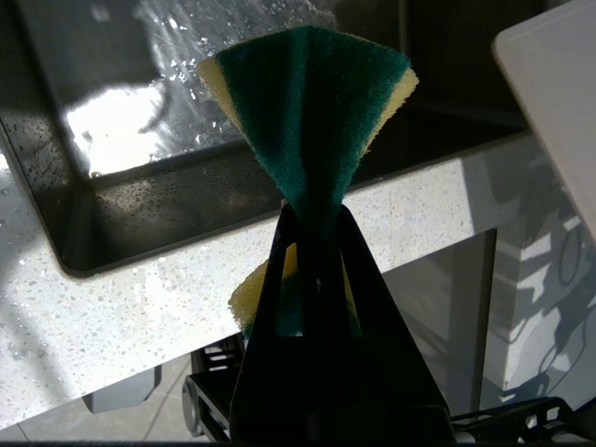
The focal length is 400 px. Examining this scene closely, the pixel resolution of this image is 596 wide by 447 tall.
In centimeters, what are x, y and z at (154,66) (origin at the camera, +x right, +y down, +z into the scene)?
(-16.6, -18.1, 45.6)

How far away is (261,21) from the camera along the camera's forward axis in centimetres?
51.8

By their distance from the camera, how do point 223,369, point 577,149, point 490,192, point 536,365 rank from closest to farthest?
point 577,149, point 490,192, point 536,365, point 223,369

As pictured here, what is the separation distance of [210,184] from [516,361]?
0.495 m

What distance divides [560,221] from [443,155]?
0.743ft

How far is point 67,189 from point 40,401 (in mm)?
191

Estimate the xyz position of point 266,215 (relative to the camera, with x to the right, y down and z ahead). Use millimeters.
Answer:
(-28, -7, 352)

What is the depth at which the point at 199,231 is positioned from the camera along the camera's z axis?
34.1 cm

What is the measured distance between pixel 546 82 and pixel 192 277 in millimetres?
310

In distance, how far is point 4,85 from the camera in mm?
272

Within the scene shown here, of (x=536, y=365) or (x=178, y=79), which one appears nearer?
(x=178, y=79)

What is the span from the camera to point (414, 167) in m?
0.403

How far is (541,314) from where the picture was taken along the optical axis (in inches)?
22.48

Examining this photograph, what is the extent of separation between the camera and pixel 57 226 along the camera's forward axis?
29.8 centimetres

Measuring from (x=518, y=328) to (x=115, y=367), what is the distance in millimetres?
510

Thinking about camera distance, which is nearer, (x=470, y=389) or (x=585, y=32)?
(x=585, y=32)

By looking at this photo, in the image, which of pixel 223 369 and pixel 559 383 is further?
pixel 223 369

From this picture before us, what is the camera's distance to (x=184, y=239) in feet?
1.084

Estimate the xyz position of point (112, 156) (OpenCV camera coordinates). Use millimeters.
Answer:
(-215, -78, 454)

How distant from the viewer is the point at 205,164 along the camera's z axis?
48.8 centimetres

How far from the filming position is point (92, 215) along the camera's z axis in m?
0.390

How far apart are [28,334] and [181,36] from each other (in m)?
0.358

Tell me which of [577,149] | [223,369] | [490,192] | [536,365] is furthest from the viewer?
[223,369]
